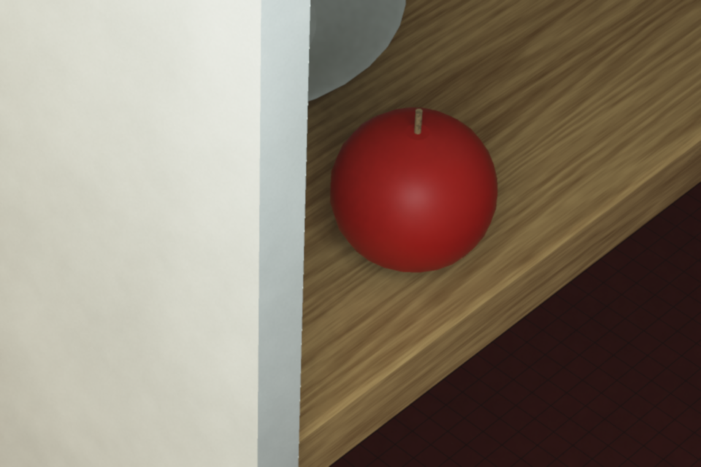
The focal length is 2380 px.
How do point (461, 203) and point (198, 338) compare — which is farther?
point (461, 203)

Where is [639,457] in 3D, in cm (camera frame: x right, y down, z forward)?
(23.3, 18.2, 192.6)

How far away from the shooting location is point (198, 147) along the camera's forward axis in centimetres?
72.9

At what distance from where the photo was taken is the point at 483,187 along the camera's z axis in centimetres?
87.2

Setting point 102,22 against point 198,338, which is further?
point 198,338

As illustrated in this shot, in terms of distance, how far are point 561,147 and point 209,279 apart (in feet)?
0.771

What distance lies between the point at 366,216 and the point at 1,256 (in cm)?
13.3

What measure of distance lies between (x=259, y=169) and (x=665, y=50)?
336 mm

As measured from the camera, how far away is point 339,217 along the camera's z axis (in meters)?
0.881

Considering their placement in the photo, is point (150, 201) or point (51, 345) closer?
point (150, 201)

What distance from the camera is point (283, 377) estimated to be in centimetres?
78.7

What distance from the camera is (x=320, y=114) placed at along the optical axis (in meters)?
0.964

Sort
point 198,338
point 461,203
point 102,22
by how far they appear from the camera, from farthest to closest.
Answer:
point 461,203, point 198,338, point 102,22

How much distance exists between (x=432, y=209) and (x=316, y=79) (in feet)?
0.385

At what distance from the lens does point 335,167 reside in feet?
2.897

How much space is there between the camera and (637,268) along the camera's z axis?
2.085 meters

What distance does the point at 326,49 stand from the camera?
3.218 feet

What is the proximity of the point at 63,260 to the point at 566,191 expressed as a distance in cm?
21.4

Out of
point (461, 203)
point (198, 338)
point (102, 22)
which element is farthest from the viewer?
point (461, 203)

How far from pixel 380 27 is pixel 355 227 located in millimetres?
133

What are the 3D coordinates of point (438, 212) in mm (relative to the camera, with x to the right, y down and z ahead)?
(32, -8, 862)

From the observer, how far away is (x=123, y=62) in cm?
73.6

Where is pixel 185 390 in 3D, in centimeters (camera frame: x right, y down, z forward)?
(-5.7, 5.4, 81.4)
